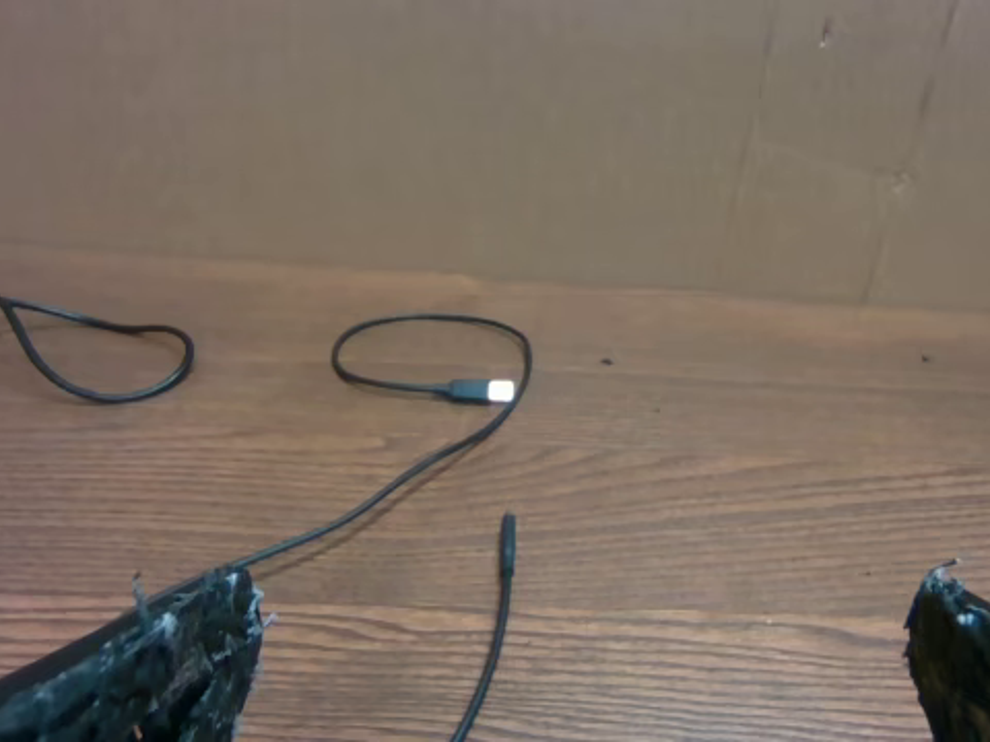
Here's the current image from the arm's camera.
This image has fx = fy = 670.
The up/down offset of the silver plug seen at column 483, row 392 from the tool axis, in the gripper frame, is 5 inches down.
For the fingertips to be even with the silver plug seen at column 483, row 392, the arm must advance 12 inches.
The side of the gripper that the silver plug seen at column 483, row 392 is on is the left.
